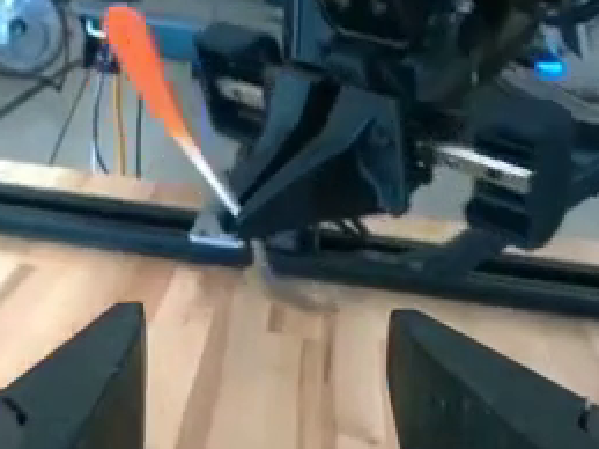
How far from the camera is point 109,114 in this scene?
1.348 metres

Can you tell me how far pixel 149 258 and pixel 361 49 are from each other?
385 millimetres

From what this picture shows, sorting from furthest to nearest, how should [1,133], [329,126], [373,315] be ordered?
[1,133] > [373,315] > [329,126]

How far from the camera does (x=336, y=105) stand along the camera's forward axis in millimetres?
332

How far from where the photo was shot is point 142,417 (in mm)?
98

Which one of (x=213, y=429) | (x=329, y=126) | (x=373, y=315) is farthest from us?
(x=373, y=315)

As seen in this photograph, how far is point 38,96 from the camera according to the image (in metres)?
3.628

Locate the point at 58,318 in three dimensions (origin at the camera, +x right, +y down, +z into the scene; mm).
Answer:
(-182, 71, 549)

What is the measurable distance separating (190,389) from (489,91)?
0.955 feet

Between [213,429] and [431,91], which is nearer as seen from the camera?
[431,91]

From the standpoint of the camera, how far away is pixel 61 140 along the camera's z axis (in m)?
3.114

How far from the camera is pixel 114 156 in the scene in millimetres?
1285

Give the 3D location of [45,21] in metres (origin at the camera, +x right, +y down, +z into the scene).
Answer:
(-1.261, -1.002, 3.561)

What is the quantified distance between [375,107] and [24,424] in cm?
25.3

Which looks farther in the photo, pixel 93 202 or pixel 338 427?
pixel 93 202

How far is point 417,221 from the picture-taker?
78.7cm

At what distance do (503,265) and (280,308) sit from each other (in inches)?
8.72

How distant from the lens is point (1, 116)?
3286mm

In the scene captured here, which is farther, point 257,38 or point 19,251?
point 19,251

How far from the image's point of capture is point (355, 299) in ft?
2.097

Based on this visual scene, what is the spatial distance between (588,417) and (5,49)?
394.1cm

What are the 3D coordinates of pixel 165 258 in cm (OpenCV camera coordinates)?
(-12.1, 3.0, 66.0)

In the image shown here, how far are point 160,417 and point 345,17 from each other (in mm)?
278
